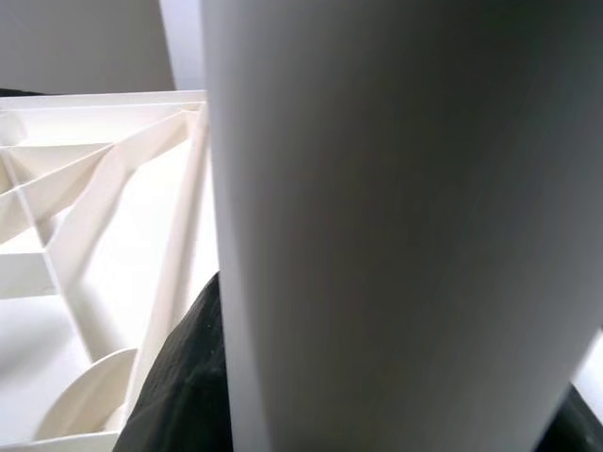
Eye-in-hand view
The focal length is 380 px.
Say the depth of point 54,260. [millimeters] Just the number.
254

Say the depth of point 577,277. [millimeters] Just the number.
58

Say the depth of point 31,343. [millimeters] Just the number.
194

